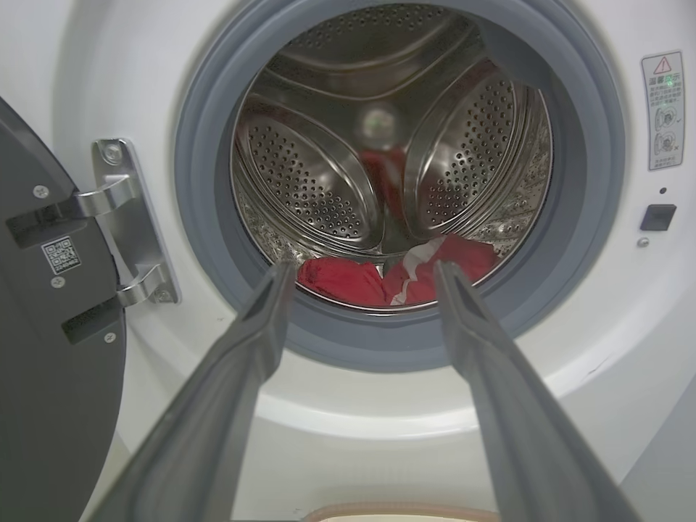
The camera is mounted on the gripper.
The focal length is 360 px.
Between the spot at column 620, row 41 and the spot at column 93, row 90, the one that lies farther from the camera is the spot at column 93, row 90.
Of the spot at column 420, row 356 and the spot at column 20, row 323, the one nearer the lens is the spot at column 20, row 323.
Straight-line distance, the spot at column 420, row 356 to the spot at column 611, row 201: 21.7 centimeters.
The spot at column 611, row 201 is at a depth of 26.3 centimeters.
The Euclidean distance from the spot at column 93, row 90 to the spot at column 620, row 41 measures 34.9 centimeters.
